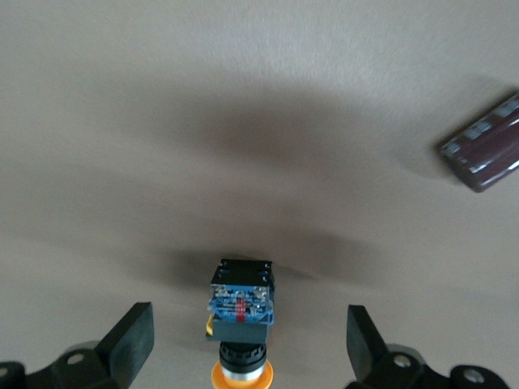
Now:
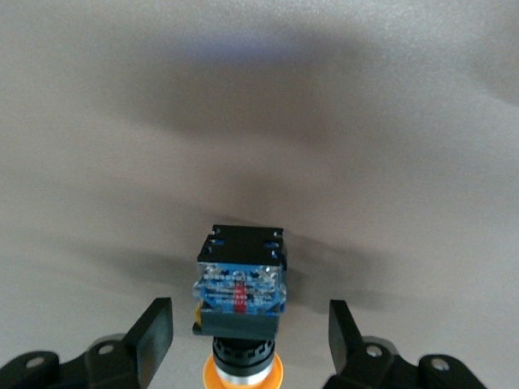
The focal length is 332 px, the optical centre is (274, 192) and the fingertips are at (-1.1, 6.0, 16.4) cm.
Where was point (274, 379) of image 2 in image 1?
[266, 377]
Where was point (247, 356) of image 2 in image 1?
[245, 357]
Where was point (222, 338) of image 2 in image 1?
[227, 343]
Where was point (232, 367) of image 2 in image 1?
[234, 366]
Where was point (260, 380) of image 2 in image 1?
[256, 376]
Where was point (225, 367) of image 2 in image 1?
[228, 366]
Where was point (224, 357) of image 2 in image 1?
[228, 358]
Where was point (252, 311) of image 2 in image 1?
[249, 321]
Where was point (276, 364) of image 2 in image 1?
[267, 367]
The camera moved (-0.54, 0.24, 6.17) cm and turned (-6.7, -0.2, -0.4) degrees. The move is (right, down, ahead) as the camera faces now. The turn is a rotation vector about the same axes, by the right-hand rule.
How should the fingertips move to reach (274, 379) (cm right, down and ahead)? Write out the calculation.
Same point in image 1: (266, 377)
Lens distortion: small
Without the rotation = (266, 377) rotated by (6.7, 0.2, 0.4) degrees = (266, 329)
Parallax in y = 329 - 379 = -50 px
Pixels from centre = 329 - 192 = 137 px
Depth = (focal length * move down - pixels from centre * move ahead) / parallax = (332 * 0.24 - 137 * 6.17) / (-50) = (79.68 - 845.29) / (-50) = -765.61 / (-50) = 15.3 cm
Right of the camera = (x - centre x) * depth / focal length = (274 - 274) * 15.3 / 332 = 0.0 cm
Down from the camera = (y - centre y) * depth / focal length = (379 - 192) * 15.3 / 332 = 8.6 cm
Offset = (right, down, depth) - fingertips = (0.0, 8.6, 15.3) - (-1.1, 6.0, 16.4) = (1.1, 2.6, -1.1) cm
If I closed now, would that point be between the fingertips? no
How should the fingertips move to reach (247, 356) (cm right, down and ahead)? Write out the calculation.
Same point in image 1: (245, 357)
Lens distortion: small
Without the rotation = (245, 357) rotated by (6.7, 0.2, 0.4) degrees = (247, 311)
Parallax in y = 311 - 356 = -45 px
Pixels from centre = 311 - 192 = 119 px
Depth = (focal length * move down - pixels from centre * move ahead) / parallax = (332 * 0.24 - 119 * 6.17) / (-45) = (79.68 - 734.23) / (-45) = -654.55 / (-45) = 14.5 cm
Right of the camera = (x - centre x) * depth / focal length = (247 - 274) * 14.5 / 332 = -1.2 cm
Down from the camera = (y - centre y) * depth / focal length = (356 - 192) * 14.5 / 332 = 7.2 cm
Offset = (right, down, depth) - fingertips = (-1.2, 7.2, 14.5) - (-1.1, 6.0, 16.4) = (-0.1, 1.2, -1.9) cm
If I closed now, would that point be between the fingertips? maybe
